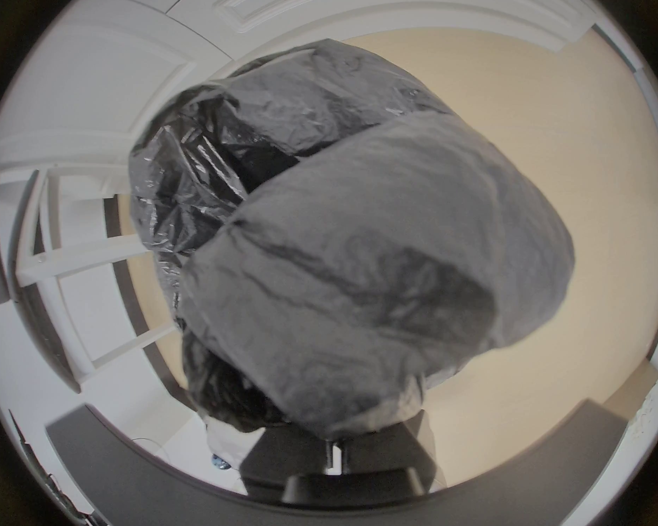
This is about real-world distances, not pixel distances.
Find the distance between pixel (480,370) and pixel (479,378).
As the crow flies, pixel (480,370) to pixel (479,378) is 1.2 in.
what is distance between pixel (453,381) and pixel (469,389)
The vector from pixel (453,381) to pixel (469,389) has a length of 2.7 in.
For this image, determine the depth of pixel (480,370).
The estimated depth of pixel (480,370) from the camera is 11.9 in.
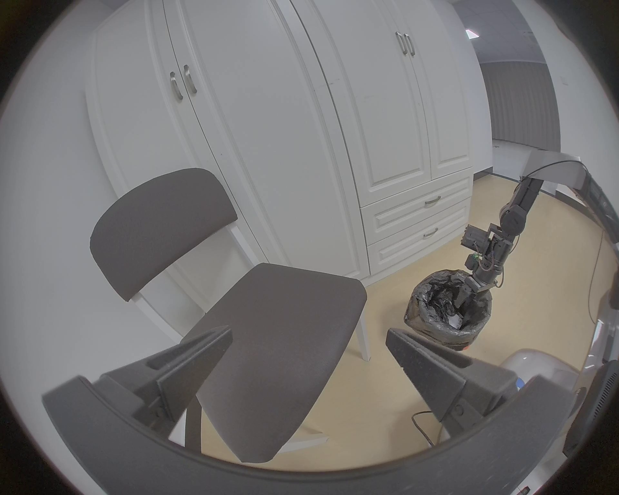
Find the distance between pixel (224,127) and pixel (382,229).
As the crow flies, pixel (224,127) to pixel (382,229) is 27.4 in.
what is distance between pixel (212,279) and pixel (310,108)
The vector from pixel (212,279) to pixel (310,108) has a length of 27.3 in.
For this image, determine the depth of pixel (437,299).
The estimated depth of pixel (437,299) from the camera is 17.8 in.
